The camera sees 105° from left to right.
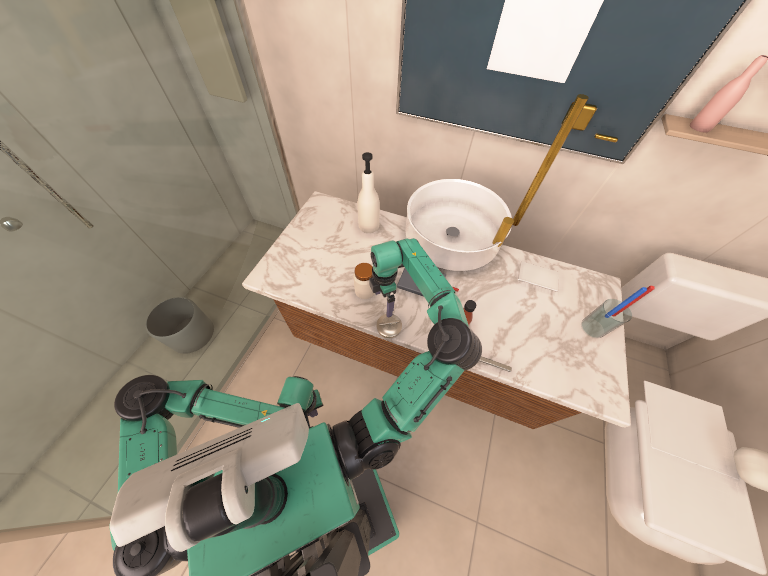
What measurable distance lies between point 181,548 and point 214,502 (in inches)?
1.98

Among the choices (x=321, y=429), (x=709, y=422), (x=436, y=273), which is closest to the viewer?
(x=321, y=429)

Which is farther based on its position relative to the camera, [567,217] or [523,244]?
[523,244]

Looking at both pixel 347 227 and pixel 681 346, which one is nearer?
pixel 347 227

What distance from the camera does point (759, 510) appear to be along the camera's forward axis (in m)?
1.236

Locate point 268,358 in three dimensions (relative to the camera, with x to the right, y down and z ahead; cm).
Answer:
(-72.9, 44.5, 187.9)

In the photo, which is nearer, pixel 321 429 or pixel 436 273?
pixel 321 429

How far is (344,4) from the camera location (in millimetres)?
1139

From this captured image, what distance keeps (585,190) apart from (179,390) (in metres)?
1.671

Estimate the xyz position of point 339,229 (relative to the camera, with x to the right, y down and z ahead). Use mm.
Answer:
(-192, -252, 1281)

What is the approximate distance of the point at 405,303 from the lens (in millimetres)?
1087

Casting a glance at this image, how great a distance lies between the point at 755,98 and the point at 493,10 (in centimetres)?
87.7

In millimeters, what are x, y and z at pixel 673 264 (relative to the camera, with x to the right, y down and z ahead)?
(1259, -102, 1295)

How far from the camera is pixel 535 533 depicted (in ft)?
4.717

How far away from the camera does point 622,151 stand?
3.835ft

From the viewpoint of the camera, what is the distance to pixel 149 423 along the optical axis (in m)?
0.578

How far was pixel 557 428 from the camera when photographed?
1697mm

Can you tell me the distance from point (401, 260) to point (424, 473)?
133.7 cm

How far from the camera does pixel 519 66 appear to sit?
3.527 feet

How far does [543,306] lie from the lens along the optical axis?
1095 millimetres

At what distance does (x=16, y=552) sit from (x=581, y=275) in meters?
2.760

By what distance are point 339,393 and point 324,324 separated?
664 millimetres

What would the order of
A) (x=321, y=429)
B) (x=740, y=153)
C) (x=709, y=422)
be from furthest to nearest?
(x=709, y=422), (x=740, y=153), (x=321, y=429)
